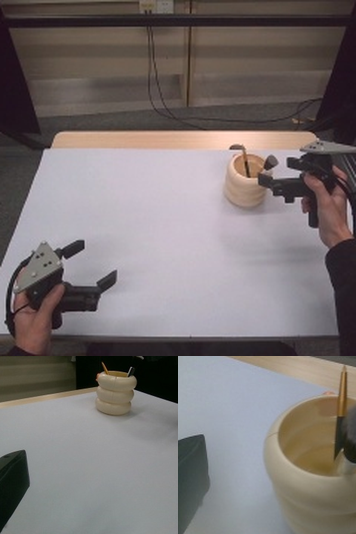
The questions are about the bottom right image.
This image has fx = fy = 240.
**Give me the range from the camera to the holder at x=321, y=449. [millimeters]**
234 millimeters.

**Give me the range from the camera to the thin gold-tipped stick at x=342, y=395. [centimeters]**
18.7 centimeters.

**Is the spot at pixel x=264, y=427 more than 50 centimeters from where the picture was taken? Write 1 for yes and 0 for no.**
0

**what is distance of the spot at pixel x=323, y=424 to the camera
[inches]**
8.5 inches.

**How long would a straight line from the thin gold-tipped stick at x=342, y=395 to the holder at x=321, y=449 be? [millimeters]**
65 millimeters.

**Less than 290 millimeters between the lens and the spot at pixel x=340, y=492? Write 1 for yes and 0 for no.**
1

